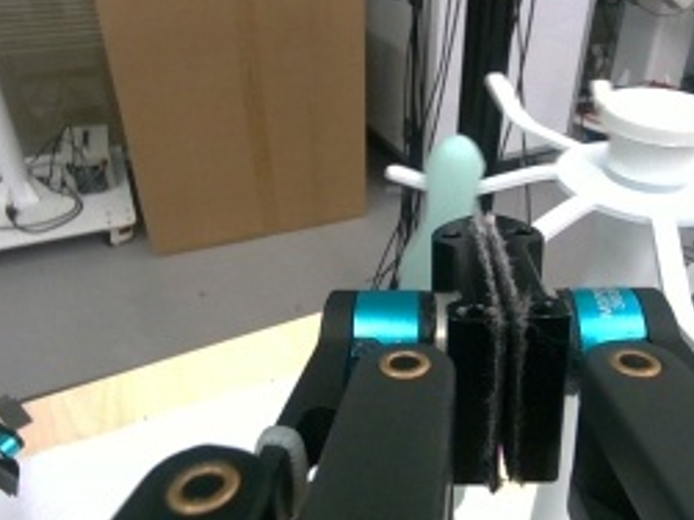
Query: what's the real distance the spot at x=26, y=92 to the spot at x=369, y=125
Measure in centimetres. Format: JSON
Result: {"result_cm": 125.2}
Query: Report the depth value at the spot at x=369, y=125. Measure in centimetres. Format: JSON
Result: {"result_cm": 251.2}
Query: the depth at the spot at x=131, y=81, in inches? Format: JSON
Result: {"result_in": 67.5}
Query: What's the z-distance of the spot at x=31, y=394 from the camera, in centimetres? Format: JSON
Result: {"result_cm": 153.8}
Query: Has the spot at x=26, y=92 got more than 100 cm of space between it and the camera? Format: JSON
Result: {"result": true}
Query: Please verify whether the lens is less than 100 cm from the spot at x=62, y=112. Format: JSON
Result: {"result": false}
